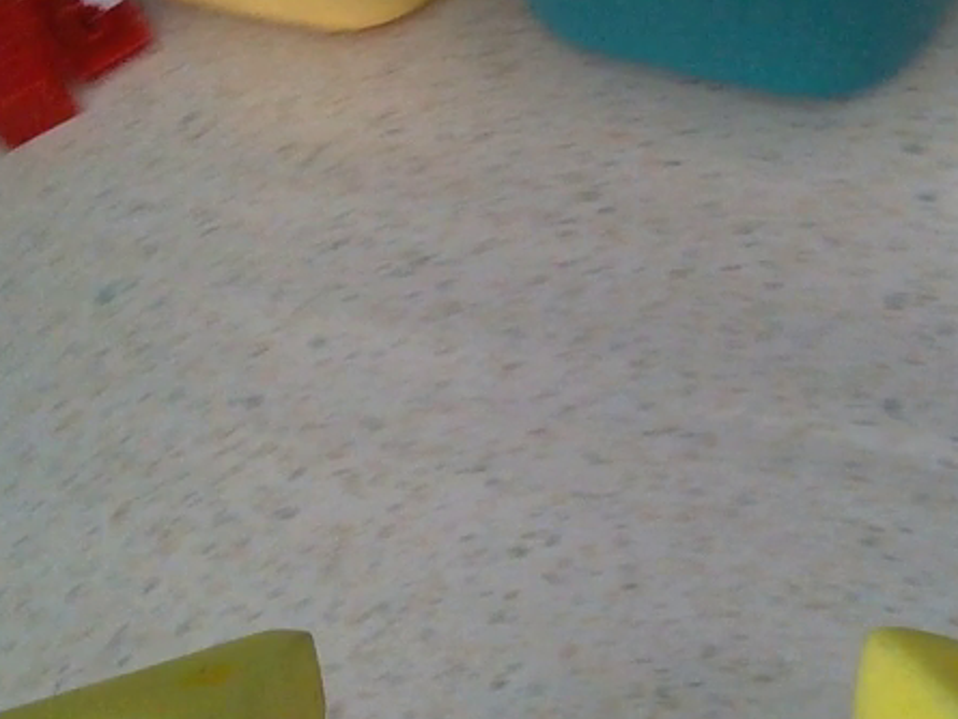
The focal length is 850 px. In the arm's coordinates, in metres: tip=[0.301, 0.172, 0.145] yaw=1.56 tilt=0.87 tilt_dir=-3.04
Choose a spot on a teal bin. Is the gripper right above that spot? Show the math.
Teal bin: pixel (739, 18)
Spot straight below the gripper: (655, 698)
Gap right in the image ≈ 0.033 m
Gap up in the image ≈ 0.173 m
Image right, in the arm's axes = (cos(yaw), sin(yaw)) = (cos(1.56), sin(1.56)) = (0.011, 1.000)
Image up, in the arm's axes = (-sin(yaw), cos(yaw)) = (-1.000, 0.011)
Move = gap right × image right + gap up × image up = 0.033 × (0.011, 1.000) + 0.173 × (-1.000, 0.011) = (-0.173, 0.035) m
New position = tip + move = (0.301, 0.172) + (-0.173, 0.035) = (0.128, 0.207) m
Distance to move = √((-0.173)² + 0.035²) = 0.177 m
Lined up (within 0.02 m)? 0.177 ≥ 0.02, so no
